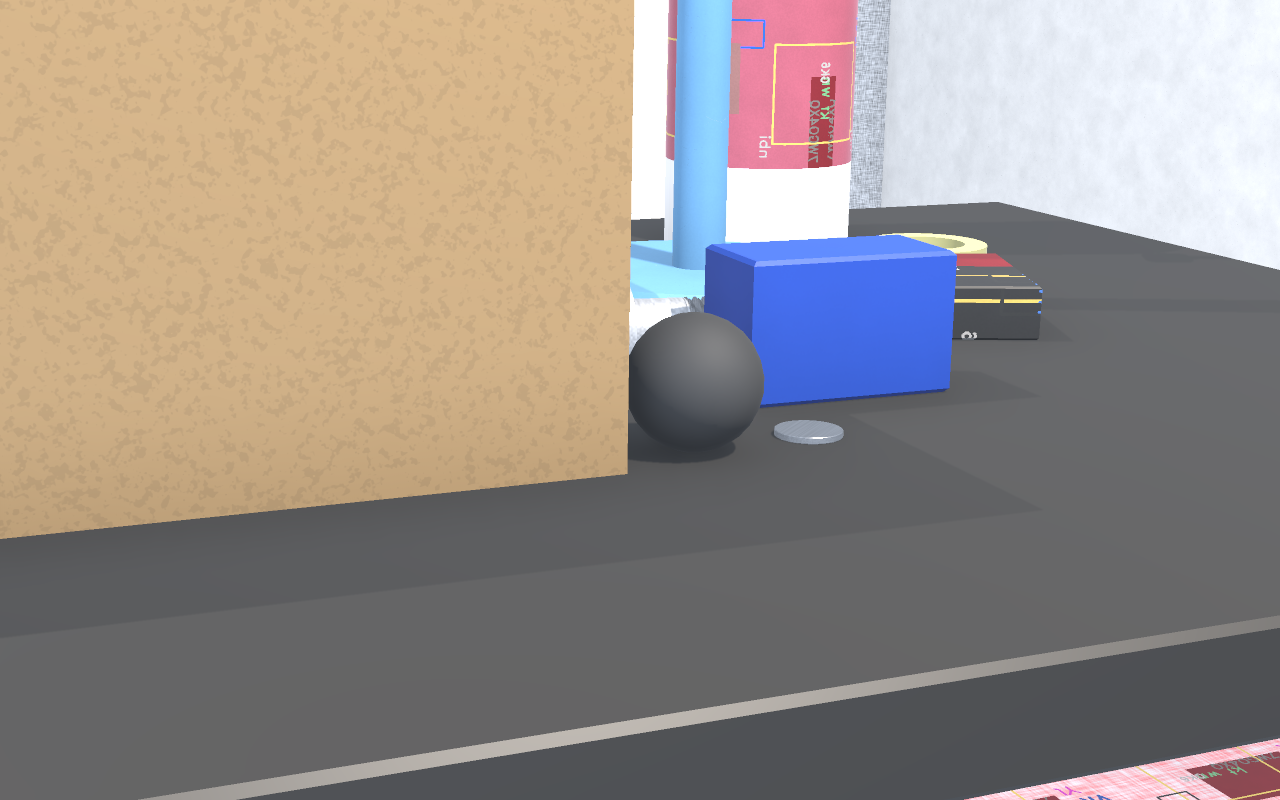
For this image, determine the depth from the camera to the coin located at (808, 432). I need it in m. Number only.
0.549
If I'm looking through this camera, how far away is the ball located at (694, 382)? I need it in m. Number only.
0.511
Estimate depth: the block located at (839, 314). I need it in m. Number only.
0.586
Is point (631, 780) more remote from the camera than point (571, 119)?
no
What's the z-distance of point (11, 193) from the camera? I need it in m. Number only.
0.432
